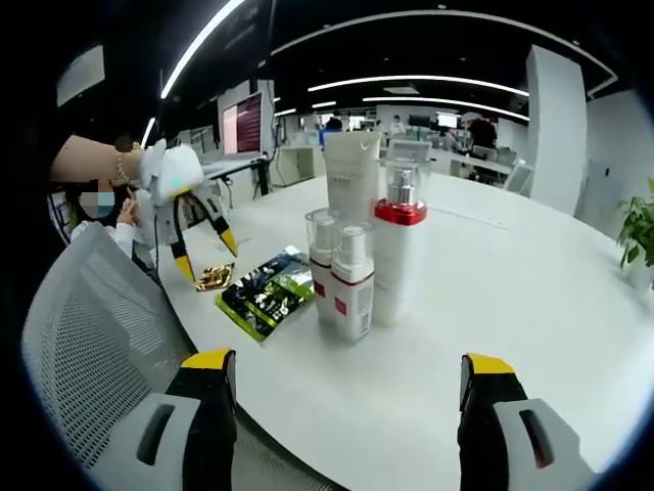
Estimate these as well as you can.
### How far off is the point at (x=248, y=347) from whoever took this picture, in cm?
20.3 cm

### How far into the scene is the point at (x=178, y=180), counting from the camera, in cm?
18.5 cm

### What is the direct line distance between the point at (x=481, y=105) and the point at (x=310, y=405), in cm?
596.0 cm

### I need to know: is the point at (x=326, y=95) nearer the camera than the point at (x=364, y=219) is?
No

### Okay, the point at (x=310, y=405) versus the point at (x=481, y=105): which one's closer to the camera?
The point at (x=310, y=405)

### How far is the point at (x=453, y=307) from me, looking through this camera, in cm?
23.8 cm

